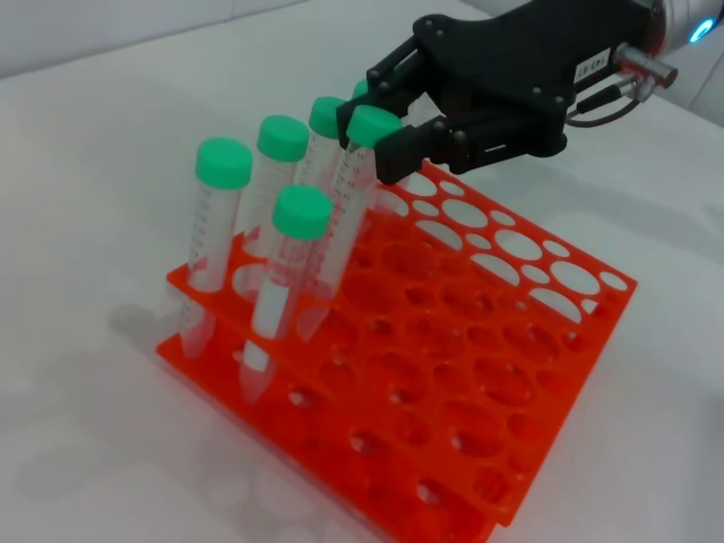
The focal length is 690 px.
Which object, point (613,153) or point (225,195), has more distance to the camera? Point (613,153)
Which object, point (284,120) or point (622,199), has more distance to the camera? Point (622,199)
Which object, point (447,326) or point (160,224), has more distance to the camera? Point (160,224)
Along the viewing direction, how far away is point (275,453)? ~299mm
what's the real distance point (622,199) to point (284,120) ~400mm
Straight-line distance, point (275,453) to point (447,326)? ~95mm
